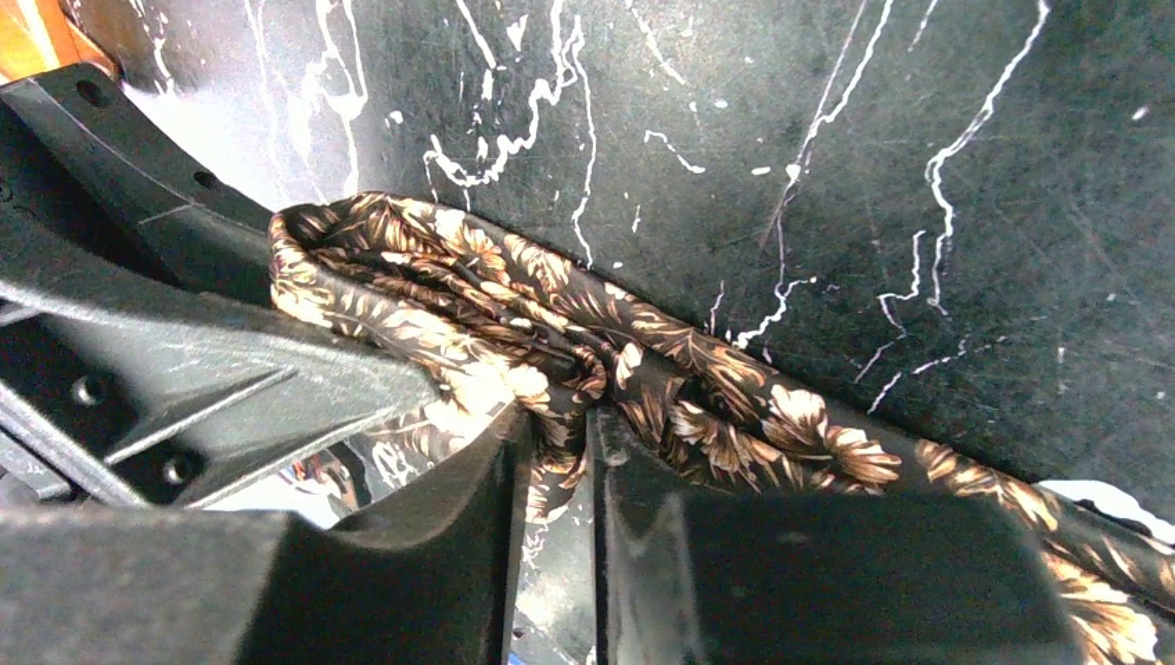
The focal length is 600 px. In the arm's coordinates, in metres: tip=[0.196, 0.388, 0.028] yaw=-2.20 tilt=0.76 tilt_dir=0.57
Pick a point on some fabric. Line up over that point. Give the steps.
Fabric: at (398, 270)
Spot straight below the gripper: (556, 409)
Error right in the image ≈ -0.051 m
Error up in the image ≈ 0.024 m
Image right, in the arm's axes = (cos(yaw), sin(yaw)) = (cos(-2.20), sin(-2.20)) = (-0.589, -0.808)
Image up, in the arm's axes = (-sin(yaw), cos(yaw)) = (0.808, -0.589)
Move = error right * image right + error up * image up = -0.051 * (-0.589, -0.808) + 0.024 * (0.808, -0.589) = (0.049, 0.027) m
New position = tip + move = (0.196, 0.388) + (0.049, 0.027) = (0.245, 0.415) m
Length of the move = sqrt(0.049^2 + 0.027^2) = 0.056 m
Lined up before moving (within 0.02 m)? 0.056 >= 0.02, so no
